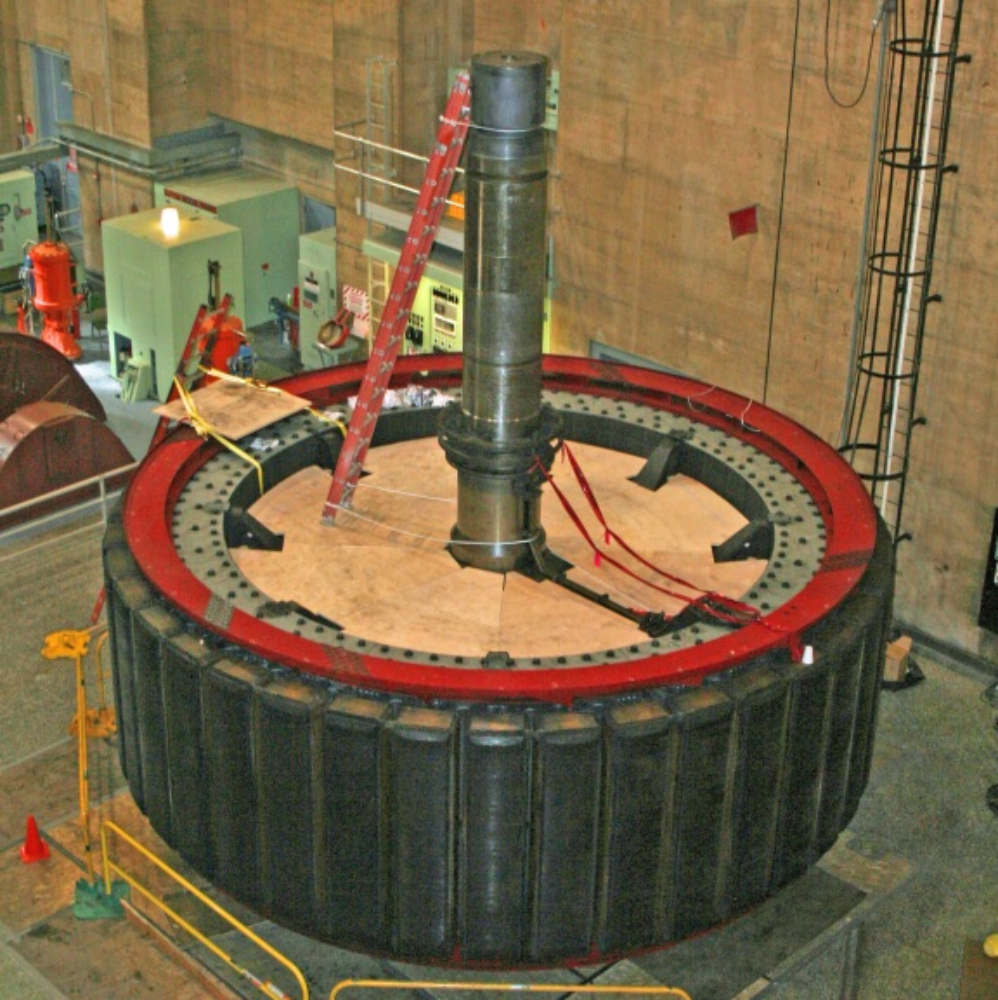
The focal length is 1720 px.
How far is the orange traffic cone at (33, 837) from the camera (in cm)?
1410.2
